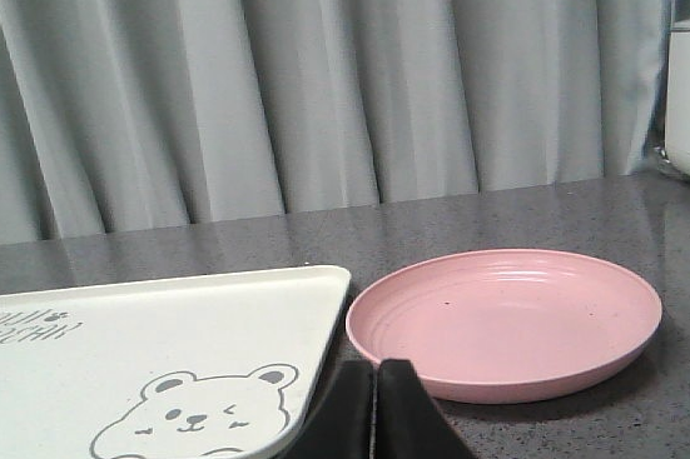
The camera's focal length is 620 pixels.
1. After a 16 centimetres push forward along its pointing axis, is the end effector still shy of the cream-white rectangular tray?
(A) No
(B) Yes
(B)
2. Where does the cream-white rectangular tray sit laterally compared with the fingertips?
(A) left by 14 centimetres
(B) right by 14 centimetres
(A)
